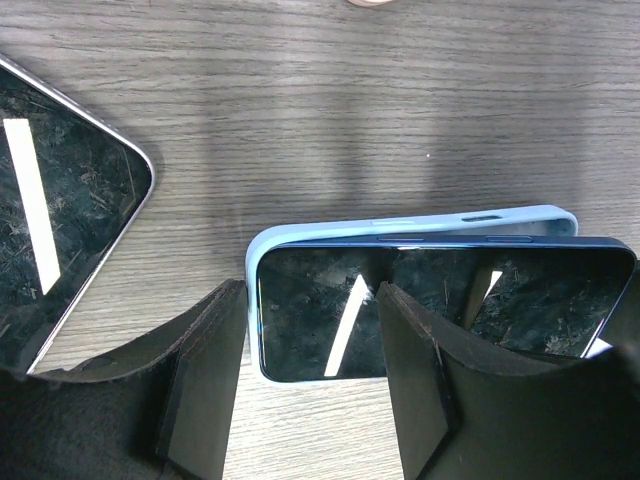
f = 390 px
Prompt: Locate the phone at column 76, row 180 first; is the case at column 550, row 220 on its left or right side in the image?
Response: Right.

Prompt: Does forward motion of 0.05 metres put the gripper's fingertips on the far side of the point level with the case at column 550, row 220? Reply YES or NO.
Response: YES.

